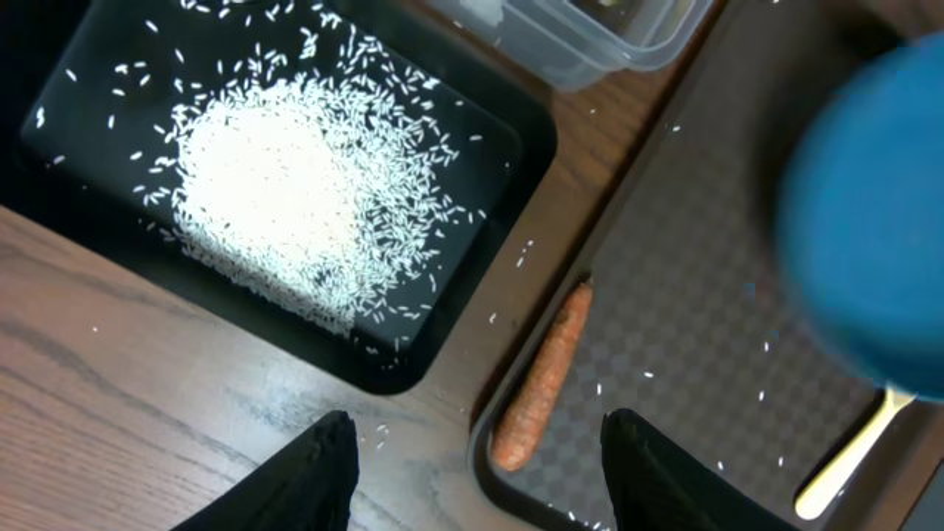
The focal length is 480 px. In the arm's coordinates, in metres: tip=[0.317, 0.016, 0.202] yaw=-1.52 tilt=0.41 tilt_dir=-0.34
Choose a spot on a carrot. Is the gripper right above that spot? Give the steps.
Carrot: at (522, 425)
Going straight down, the gripper lands at: (420, 293)
Gap right in the image: about 0.061 m
Gap up in the image: about -0.080 m
Image right, in the arm's axes = (cos(yaw), sin(yaw)) = (cos(-1.52), sin(-1.52)) = (0.051, -0.999)
Image up, in the arm's axes = (-sin(yaw), cos(yaw)) = (0.999, 0.051)
Move = gap right * image right + gap up * image up = 0.061 * (0.051, -0.999) + (-0.080) * (0.999, 0.051) = (-0.077, -0.065) m
Goal = tip + move = (0.317, 0.016) + (-0.077, -0.065) = (0.240, -0.049) m
Length of the move = sqrt((-0.077)^2 + (-0.065)^2) = 0.101 m
Lined up (within 0.02 m)? 0.101 >= 0.02, so no
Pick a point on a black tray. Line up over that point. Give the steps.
Black tray: at (74, 196)
Going straight down, the gripper lands at: (420, 293)
Gap right in the image: about -0.195 m
Gap up in the image: about 0.056 m
Image right, in the arm's axes = (cos(yaw), sin(yaw)) = (cos(-1.52), sin(-1.52)) = (0.051, -0.999)
Image up, in the arm's axes = (-sin(yaw), cos(yaw)) = (0.999, 0.051)
Move = gap right * image right + gap up * image up = -0.195 * (0.051, -0.999) + 0.056 * (0.999, 0.051) = (0.046, 0.198) m
Goal = tip + move = (0.317, 0.016) + (0.046, 0.198) = (0.363, 0.214) m
Length of the move = sqrt(0.046^2 + 0.198^2) = 0.203 m
Already lined up (within 0.02 m)? 0.203 >= 0.02, so no
